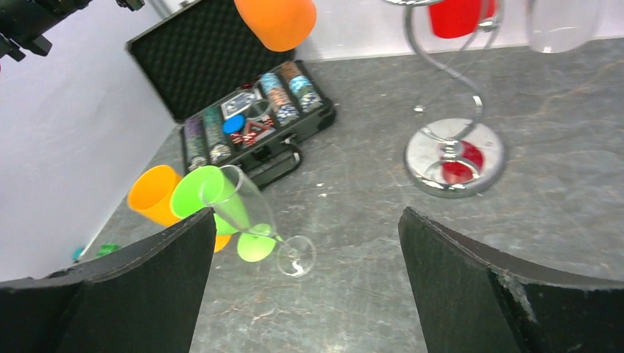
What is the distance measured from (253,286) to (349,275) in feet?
0.51

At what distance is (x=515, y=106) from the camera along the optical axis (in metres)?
0.52

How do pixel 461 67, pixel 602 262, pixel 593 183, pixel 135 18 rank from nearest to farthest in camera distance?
pixel 602 262, pixel 593 183, pixel 461 67, pixel 135 18

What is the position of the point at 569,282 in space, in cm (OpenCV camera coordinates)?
(5.2, 2.1, 6.4)

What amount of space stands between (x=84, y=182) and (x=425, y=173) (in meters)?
0.78

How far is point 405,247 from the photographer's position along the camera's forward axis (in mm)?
139

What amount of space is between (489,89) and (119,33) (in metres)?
0.85

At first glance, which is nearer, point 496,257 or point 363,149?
point 496,257

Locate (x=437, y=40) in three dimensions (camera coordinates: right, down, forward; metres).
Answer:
(0.267, -0.288, 0.663)

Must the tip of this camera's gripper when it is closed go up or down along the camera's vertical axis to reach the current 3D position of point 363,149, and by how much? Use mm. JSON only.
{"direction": "up", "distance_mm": 67}

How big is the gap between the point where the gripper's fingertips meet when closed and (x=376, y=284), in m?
0.33

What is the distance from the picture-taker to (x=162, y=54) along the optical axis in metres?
0.71

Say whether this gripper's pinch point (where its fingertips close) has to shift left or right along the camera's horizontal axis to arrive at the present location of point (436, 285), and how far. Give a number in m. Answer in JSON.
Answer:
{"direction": "right", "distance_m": 0.044}

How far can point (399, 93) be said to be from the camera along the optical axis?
62.9 centimetres

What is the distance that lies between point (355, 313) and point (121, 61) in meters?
0.81

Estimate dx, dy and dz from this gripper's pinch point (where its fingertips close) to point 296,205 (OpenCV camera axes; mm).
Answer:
(-24, 33, 414)

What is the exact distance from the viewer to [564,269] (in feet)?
1.20

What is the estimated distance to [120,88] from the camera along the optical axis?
0.81 metres

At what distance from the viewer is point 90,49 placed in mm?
741

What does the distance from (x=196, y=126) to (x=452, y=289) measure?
70.4cm

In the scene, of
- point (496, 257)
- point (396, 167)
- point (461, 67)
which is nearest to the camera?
point (496, 257)

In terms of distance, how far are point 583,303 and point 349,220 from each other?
0.46 meters

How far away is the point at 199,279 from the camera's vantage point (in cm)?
12.5

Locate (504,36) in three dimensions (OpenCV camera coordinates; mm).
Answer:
(376, -273, 610)

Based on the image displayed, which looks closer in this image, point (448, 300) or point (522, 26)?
point (448, 300)

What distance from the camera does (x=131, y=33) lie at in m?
0.81
